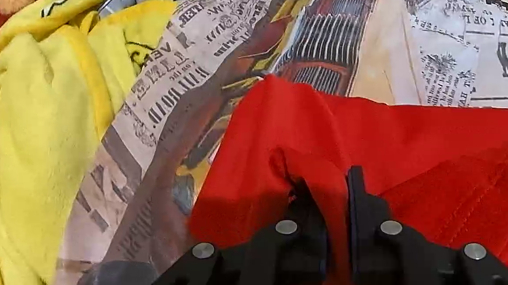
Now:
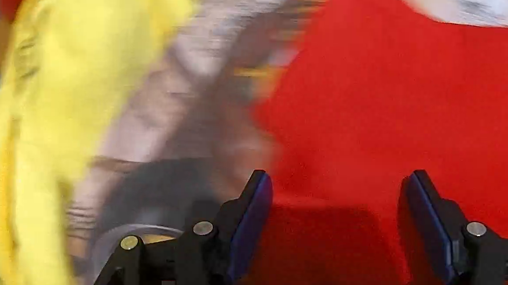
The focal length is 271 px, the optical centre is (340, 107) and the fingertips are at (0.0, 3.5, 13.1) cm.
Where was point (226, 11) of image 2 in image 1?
[167, 85]
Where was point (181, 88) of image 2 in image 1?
[125, 183]
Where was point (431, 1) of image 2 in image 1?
[393, 57]
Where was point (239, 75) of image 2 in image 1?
[176, 173]
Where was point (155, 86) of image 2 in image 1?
[100, 181]
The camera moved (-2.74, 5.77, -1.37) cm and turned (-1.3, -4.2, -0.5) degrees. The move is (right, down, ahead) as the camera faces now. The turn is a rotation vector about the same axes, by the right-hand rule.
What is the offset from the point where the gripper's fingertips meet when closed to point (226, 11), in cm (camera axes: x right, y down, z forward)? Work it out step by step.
Same point in image 1: (167, 85)
Lens distortion: too large to triangulate
Depth by eye ≈ 20.5 cm
Right of the camera ≈ -9.6 cm
Down from the camera ≈ -8.1 cm
Offset = (right, down, depth) - fingertips = (-9.6, -8.1, 20.5) - (0.0, 3.5, 13.1) = (-9.6, -11.6, 7.4) cm
Is that point where the fingertips would close? no
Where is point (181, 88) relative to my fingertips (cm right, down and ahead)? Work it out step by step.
Same point in image 1: (125, 183)
Lens distortion: too large to triangulate
Depth by eye ≈ 15.4 cm
Right of the camera ≈ -10.3 cm
Down from the camera ≈ -1.2 cm
Offset = (right, down, depth) - fingertips = (-10.3, -1.2, 15.4) - (0.0, 3.5, 13.1) = (-10.3, -4.7, 2.3) cm
Is that point where the fingertips would close? no
